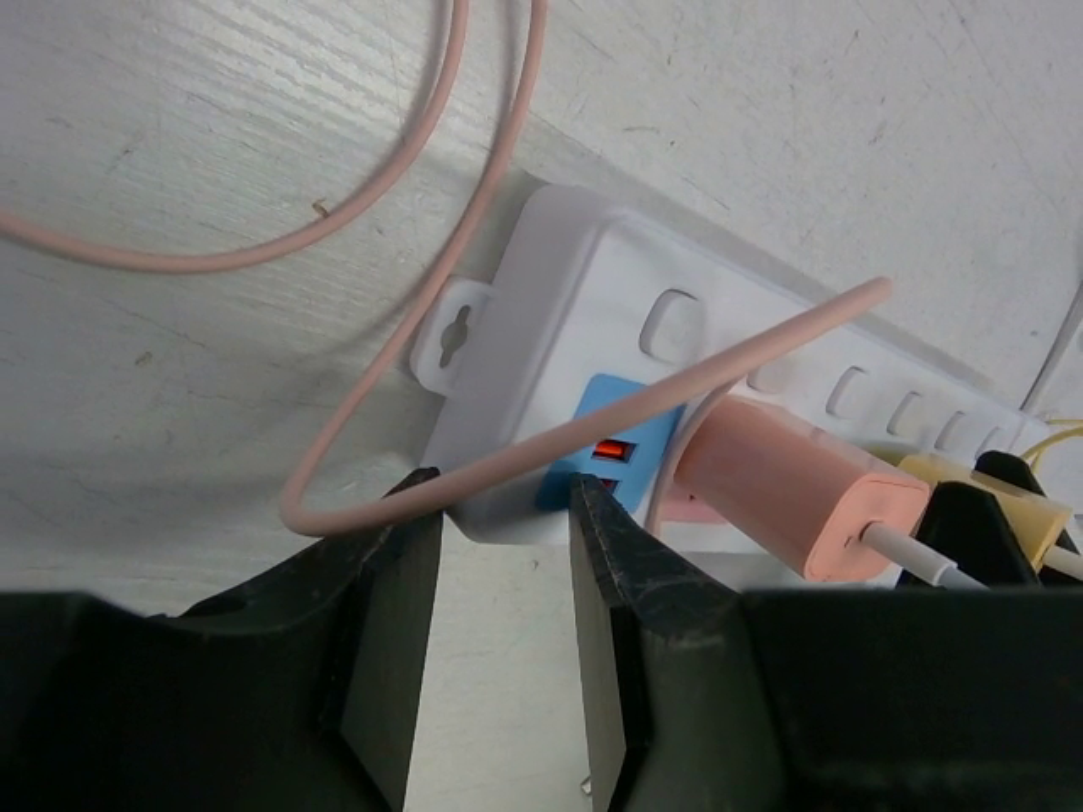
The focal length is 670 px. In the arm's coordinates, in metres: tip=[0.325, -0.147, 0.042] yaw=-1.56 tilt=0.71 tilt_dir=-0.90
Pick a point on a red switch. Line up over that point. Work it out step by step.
Red switch: at (611, 454)
Going straight down, the gripper lands at: (505, 487)
Offset right in the picture ≈ 0.026 m
Offset up in the picture ≈ 0.004 m
Picture right, in the arm's axes = (cos(yaw), sin(yaw)) = (cos(-1.56), sin(-1.56)) = (0.011, -1.000)
Picture up, in the arm's axes = (-sin(yaw), cos(yaw)) = (1.000, 0.011)
Move = offset right · picture right + offset up · picture up = 0.026 · (0.011, -1.000) + 0.004 · (1.000, 0.011) = (0.004, -0.026) m
Goal = tip + move = (0.325, -0.147) + (0.004, -0.026) = (0.329, -0.173) m
Length of the move = √(0.004² + (-0.026)²) = 0.026 m
Lined up before the move (within 0.02 m)? 0.026 ≥ 0.02, so no
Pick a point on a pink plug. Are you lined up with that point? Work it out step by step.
Pink plug: at (797, 508)
Going straight down, the gripper lands at: (505, 487)
Offset right in the picture ≈ 0.048 m
Offset up in the picture ≈ -0.001 m
Picture right, in the arm's axes = (cos(yaw), sin(yaw)) = (cos(-1.56), sin(-1.56)) = (0.011, -1.000)
Picture up, in the arm's axes = (-sin(yaw), cos(yaw)) = (1.000, 0.011)
Move = offset right · picture right + offset up · picture up = 0.048 · (0.011, -1.000) + (-0.001) · (1.000, 0.011) = (0.000, -0.048) m
Goal = tip + move = (0.325, -0.147) + (0.000, -0.048) = (0.325, -0.195) m
Length of the move = √(0.000² + (-0.048)²) = 0.048 m
Lined up (within 0.02 m)? 0.048 ≥ 0.02, so no
